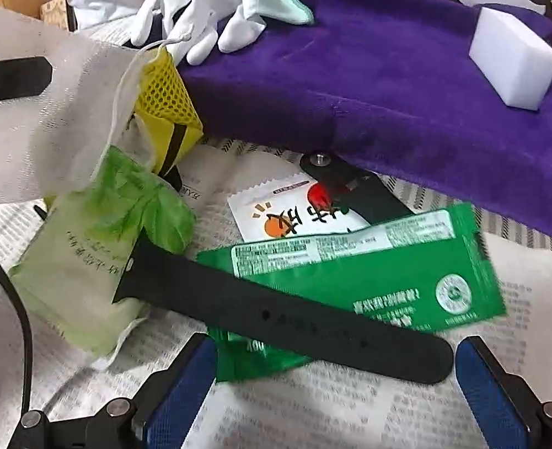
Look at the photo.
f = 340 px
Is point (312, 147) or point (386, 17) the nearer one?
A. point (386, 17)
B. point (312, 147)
B.
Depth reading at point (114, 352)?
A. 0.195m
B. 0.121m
B.
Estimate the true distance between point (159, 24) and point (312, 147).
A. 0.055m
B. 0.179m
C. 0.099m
B.
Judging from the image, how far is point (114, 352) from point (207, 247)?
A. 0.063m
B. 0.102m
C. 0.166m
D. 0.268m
A.
